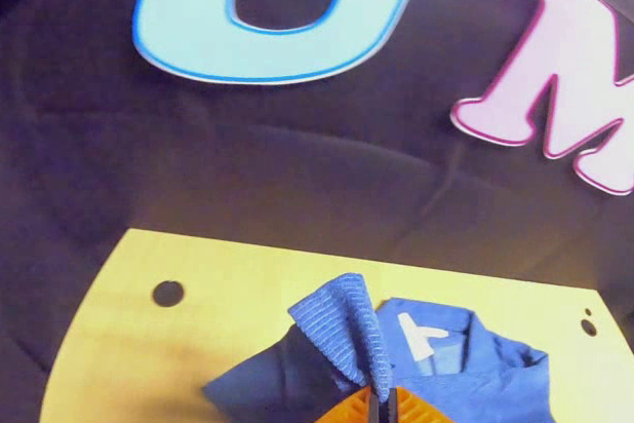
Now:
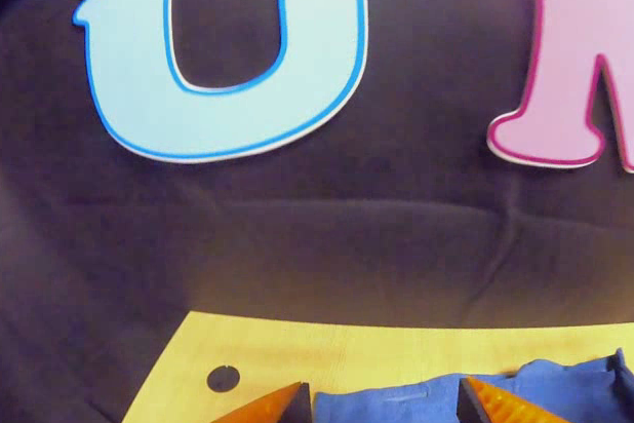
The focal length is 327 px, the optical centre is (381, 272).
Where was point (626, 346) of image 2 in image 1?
[521, 303]
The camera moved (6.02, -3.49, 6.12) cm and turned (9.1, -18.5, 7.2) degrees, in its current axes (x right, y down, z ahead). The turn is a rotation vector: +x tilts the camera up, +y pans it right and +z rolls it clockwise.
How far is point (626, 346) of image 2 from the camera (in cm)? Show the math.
Match in image 1: (521, 303)
Lens distortion: too large to triangulate
Depth ~ 40.0 cm
